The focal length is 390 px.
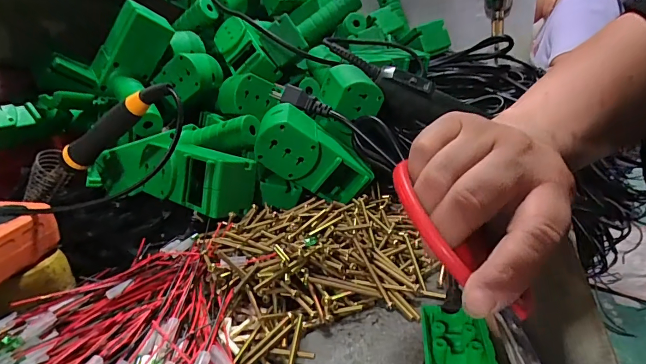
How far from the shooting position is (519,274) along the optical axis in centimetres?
15.6

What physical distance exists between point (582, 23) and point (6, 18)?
1356mm

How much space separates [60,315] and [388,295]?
0.215 meters

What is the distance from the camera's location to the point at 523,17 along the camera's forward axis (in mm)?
680

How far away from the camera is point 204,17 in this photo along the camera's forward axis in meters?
0.542

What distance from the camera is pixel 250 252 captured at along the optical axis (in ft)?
0.928

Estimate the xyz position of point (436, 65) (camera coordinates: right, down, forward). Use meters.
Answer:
(0.172, -0.177, 0.587)

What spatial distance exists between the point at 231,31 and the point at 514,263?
1.610ft

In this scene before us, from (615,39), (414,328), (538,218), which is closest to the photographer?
(538,218)

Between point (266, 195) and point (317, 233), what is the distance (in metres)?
0.085

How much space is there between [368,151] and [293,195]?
0.287 ft

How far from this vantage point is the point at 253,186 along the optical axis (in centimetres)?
34.9

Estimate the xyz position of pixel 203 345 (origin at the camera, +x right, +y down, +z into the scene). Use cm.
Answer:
(-6.8, 9.4, 22.2)

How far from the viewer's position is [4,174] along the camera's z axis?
465 millimetres

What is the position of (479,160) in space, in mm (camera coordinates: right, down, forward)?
(75, -10, 185)

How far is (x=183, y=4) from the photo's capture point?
0.580 metres

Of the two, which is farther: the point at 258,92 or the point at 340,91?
the point at 258,92

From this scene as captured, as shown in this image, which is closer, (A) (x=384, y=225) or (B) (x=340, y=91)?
(A) (x=384, y=225)

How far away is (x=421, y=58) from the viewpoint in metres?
0.524

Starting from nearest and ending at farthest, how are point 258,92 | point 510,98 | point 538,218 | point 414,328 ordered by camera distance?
1. point 538,218
2. point 414,328
3. point 258,92
4. point 510,98

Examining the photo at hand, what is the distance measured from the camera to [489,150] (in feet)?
0.620

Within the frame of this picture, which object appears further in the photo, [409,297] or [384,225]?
[384,225]

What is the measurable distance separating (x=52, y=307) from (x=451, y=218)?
0.249m
